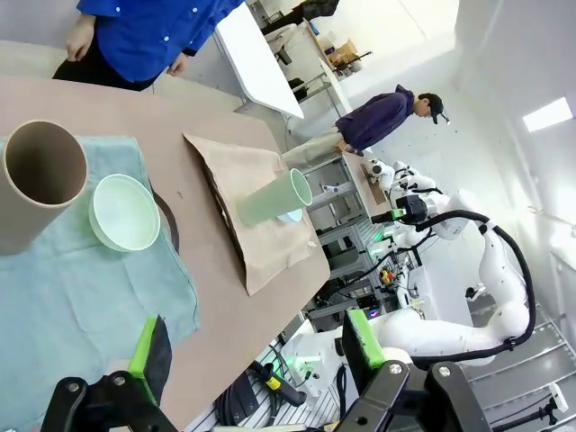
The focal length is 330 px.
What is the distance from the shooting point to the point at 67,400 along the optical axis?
75mm

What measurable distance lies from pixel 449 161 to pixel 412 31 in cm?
186.4

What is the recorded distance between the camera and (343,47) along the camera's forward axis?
3.691m

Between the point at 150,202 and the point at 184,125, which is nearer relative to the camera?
the point at 150,202

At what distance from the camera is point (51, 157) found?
0.259 m

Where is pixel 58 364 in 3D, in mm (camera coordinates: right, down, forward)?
(-256, 162, 290)

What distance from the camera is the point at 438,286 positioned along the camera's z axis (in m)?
2.415

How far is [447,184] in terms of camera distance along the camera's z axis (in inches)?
165.50

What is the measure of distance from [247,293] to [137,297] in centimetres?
28.3

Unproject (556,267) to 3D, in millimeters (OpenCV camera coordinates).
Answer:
(3075, 497, 2683)

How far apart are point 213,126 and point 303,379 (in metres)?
0.774

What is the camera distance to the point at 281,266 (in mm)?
837

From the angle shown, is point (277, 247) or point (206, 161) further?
point (277, 247)

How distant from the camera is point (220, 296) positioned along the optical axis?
0.605 meters

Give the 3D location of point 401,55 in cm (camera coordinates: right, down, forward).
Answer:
(146.5, -202.9, 340.8)

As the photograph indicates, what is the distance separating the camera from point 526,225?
3325mm

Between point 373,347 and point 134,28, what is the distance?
94.4 cm

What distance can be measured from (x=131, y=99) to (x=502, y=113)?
3.733m

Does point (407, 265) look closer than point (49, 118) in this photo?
No

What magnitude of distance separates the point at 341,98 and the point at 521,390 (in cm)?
384.0

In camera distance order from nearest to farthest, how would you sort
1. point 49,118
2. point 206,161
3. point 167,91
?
point 49,118 < point 206,161 < point 167,91

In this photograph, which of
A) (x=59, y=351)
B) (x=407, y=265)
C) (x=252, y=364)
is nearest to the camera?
(x=59, y=351)

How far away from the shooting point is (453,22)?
2.970m
